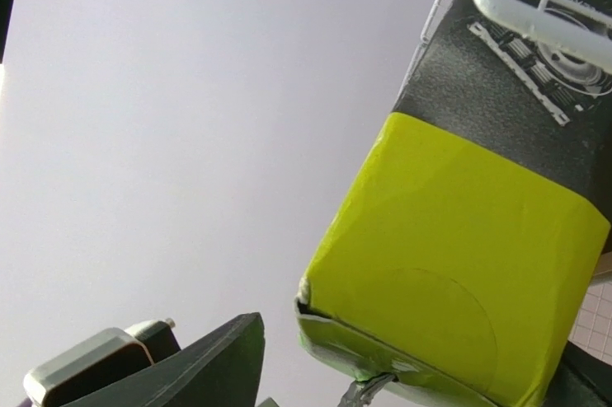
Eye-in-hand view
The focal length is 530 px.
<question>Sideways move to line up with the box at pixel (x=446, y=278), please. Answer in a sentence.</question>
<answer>Laterally, the box lies away from the gripper tips by 1.2cm right.</answer>
